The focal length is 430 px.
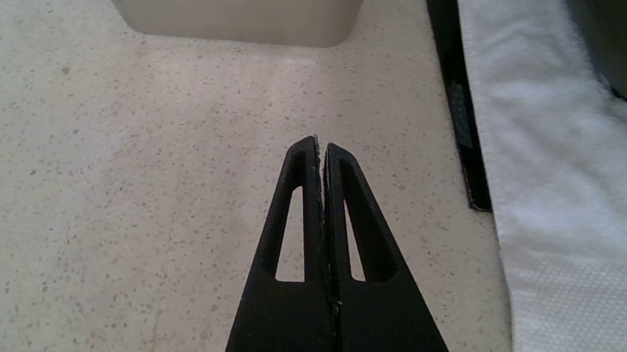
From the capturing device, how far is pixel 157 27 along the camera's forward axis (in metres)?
0.349

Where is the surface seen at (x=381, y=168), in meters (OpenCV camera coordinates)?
(0.048, -0.005, 0.310)

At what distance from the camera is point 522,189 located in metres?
0.304

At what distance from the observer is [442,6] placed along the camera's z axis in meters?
0.390

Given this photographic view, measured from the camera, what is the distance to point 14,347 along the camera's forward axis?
0.241 meters

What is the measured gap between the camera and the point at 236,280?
26.9 centimetres

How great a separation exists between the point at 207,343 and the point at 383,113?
0.206 m

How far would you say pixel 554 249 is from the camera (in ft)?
0.937

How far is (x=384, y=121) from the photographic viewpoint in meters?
0.330

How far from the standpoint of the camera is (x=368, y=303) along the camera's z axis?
78 mm

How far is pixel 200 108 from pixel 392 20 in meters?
0.187

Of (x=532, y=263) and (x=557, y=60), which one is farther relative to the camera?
(x=557, y=60)

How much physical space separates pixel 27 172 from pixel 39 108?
5.9 centimetres

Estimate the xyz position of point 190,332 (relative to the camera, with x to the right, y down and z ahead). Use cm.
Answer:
(-7.4, 9.5, 25.2)

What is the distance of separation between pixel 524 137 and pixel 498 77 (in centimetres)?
5.8

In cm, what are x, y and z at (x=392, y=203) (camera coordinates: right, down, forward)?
(5.3, 1.9, 29.7)

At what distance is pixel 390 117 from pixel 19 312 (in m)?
0.287

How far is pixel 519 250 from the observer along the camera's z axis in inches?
11.19

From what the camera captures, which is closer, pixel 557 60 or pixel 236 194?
pixel 236 194

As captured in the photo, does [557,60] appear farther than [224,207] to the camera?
Yes
